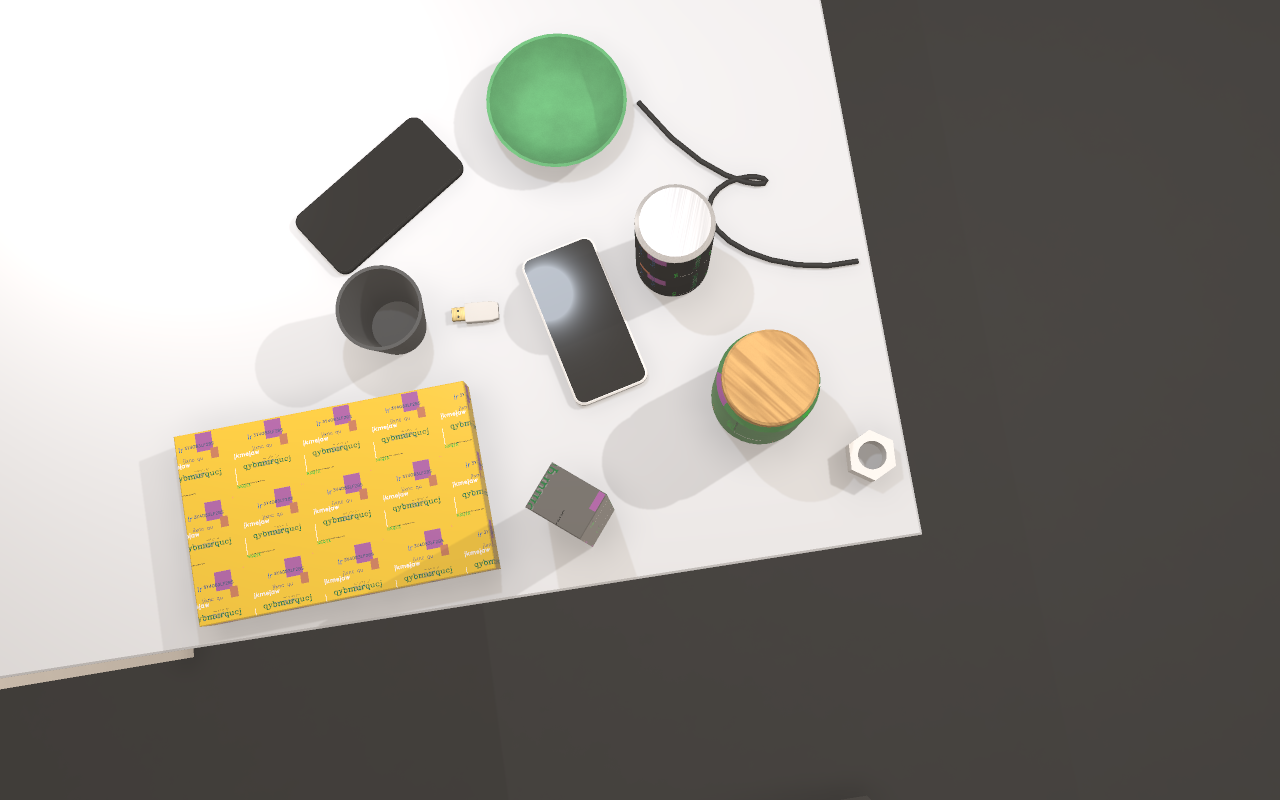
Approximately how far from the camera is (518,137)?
3.528 ft

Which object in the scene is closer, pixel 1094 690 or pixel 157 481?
pixel 157 481

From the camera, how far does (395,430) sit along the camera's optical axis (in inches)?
39.86

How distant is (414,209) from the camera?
3.510ft

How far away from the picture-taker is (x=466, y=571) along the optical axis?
3.260 ft

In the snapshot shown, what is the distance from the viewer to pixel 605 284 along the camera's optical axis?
3.470 feet

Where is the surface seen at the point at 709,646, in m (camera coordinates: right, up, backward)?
(0.098, -0.348, -1.665)

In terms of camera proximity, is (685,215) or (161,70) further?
(161,70)

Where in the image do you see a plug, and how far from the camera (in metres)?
[476,312], 1.054 metres

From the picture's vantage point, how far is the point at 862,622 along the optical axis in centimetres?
166.8

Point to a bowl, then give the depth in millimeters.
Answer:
(556, 100), 1089 millimeters

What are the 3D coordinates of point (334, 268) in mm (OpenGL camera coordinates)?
(-278, 120, -1071)

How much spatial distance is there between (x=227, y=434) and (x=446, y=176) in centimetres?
30.0

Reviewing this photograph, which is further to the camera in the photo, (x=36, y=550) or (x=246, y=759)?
(x=246, y=759)

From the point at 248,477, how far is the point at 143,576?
0.14m

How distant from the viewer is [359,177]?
107.5 centimetres

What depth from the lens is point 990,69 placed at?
5.879 feet

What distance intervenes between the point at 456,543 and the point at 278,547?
0.15 metres

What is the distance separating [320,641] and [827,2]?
3.990 ft
